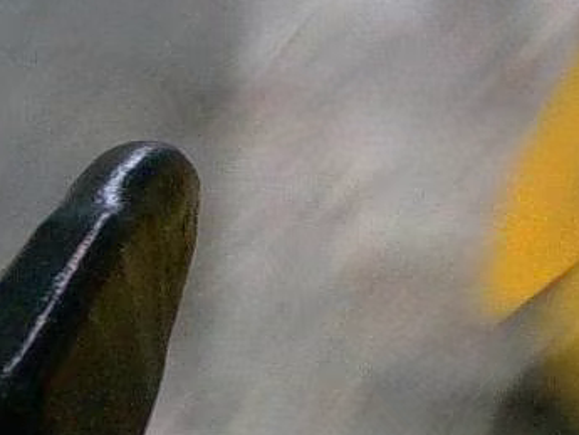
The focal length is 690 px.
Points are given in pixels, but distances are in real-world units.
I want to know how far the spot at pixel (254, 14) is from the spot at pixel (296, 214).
That's roughly 252 mm.

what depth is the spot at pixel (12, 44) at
It's 841 mm away.

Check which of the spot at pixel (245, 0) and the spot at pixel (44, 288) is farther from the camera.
The spot at pixel (245, 0).

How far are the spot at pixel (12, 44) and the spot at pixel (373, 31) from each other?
They're about 429 mm apart.

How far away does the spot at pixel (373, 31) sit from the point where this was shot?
Maybe 793 mm.

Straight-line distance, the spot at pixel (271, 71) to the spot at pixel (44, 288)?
Estimated: 753 mm.

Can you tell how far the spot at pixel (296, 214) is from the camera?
757 mm, roughly.

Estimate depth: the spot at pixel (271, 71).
Approximately 800 mm.

